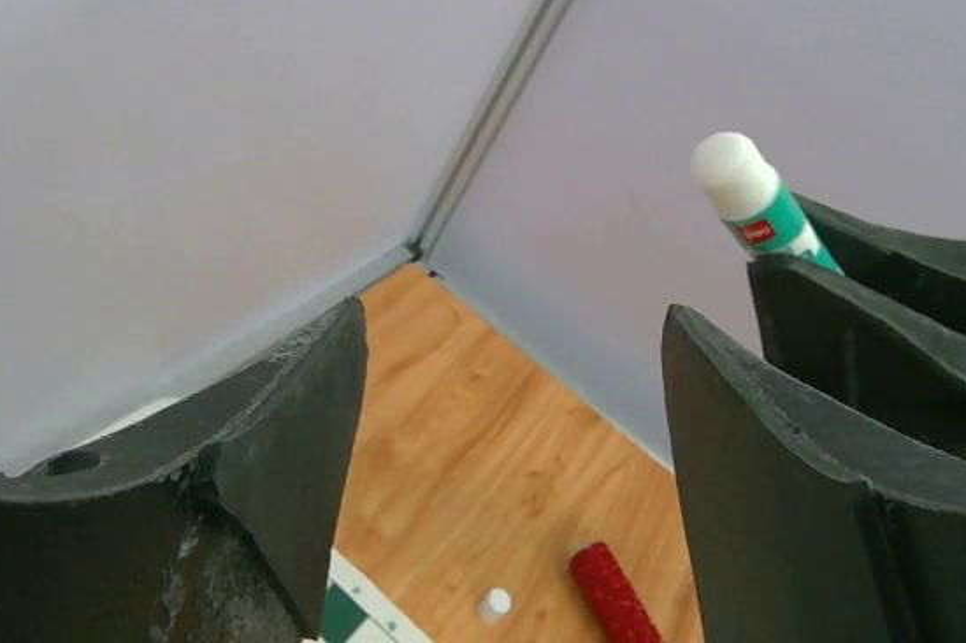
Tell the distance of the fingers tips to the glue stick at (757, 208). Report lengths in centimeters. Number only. 8.4
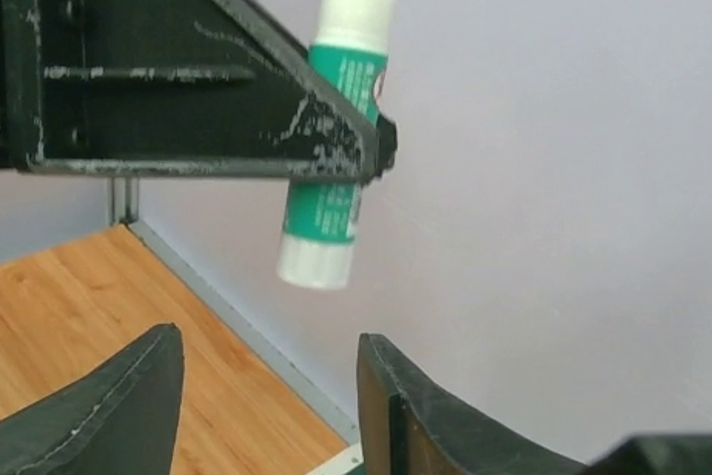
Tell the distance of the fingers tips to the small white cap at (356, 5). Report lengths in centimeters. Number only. 8.0
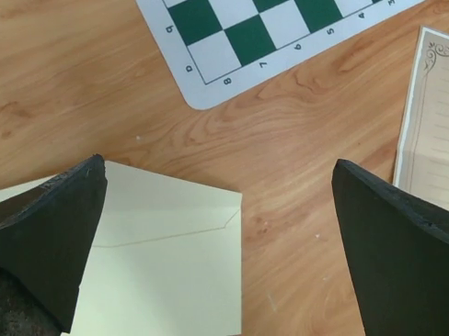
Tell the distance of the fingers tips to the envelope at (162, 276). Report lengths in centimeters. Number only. 22.1
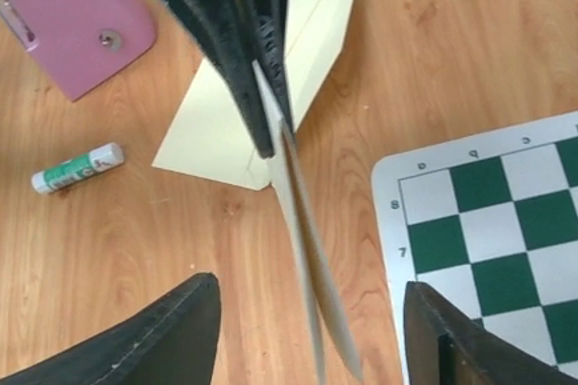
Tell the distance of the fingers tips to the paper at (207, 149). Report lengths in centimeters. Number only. 35.9
